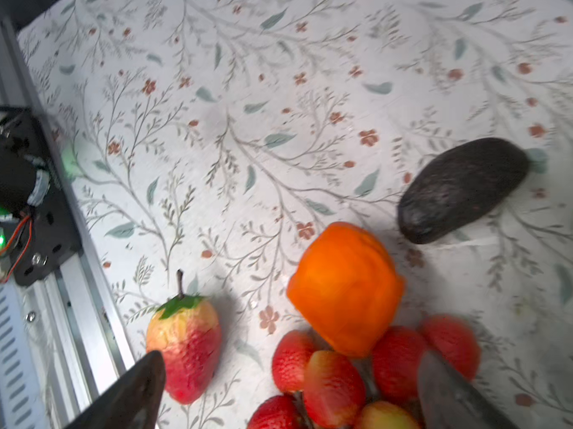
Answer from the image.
If someone named the wrong side of the orange persimmon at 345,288 for the strawberry at 446,330 from the camera's view, which side would a correction say: right or left?
Right.
Two claims: the orange persimmon is to the left of the strawberry at 446,330, or the orange persimmon is to the right of the strawberry at 446,330, from the camera's view. Which direction appears in the false claim: right or left?
Right.
